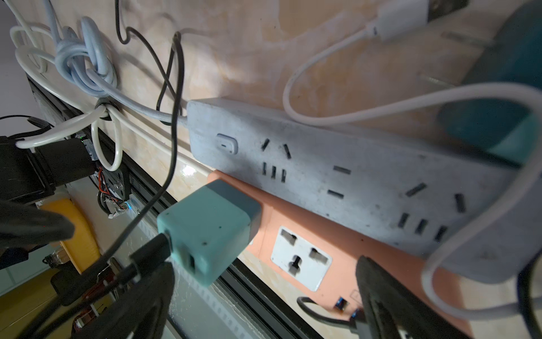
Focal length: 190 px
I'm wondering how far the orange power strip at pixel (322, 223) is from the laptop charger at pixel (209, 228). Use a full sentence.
The vector from the laptop charger at pixel (209, 228) to the orange power strip at pixel (322, 223) has a length of 6.4 centimetres.
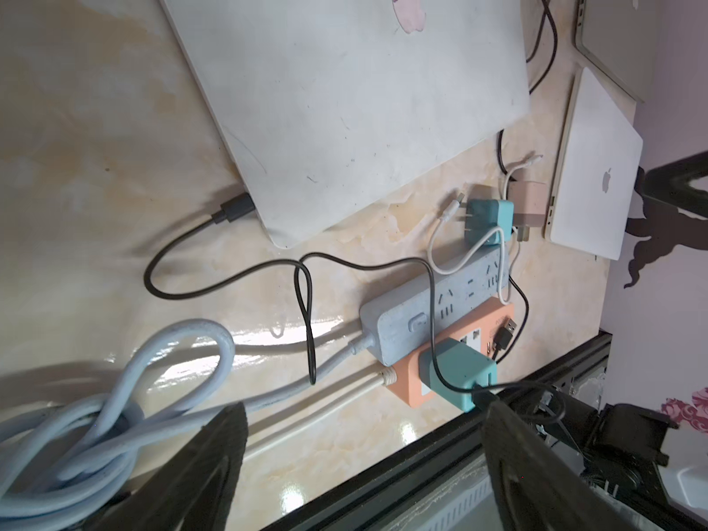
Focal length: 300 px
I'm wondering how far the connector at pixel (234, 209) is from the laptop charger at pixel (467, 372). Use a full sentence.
The vector from the laptop charger at pixel (467, 372) to the connector at pixel (234, 209) has a length of 18.9 centimetres.
